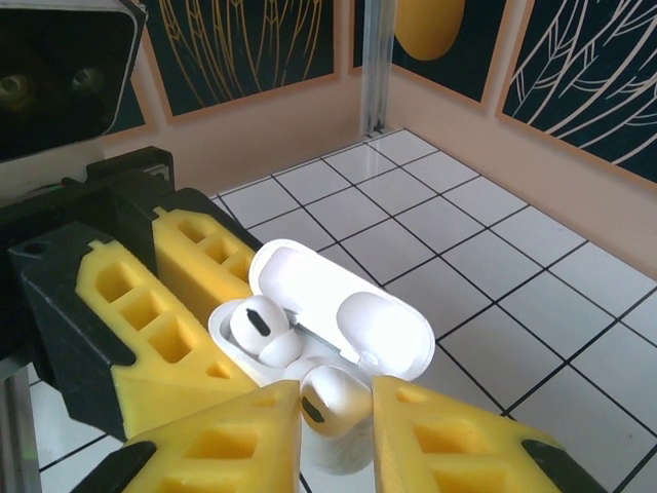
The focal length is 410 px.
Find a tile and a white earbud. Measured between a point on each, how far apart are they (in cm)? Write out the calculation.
Tile: pixel (603, 439), depth ~ 38.1 cm
White earbud: pixel (336, 401), depth ~ 10.0 cm
Gap across the image ~ 29.5 cm
Depth gap = 38.1 - 10.0 = 28.1 cm
Distance = sqrt(gap across the image**2 + depth gap**2) = sqrt(29.5**2 + 28.1**2) = 40.7 cm
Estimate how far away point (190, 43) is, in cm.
59.0
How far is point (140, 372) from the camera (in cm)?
9.8
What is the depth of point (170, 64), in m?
0.591
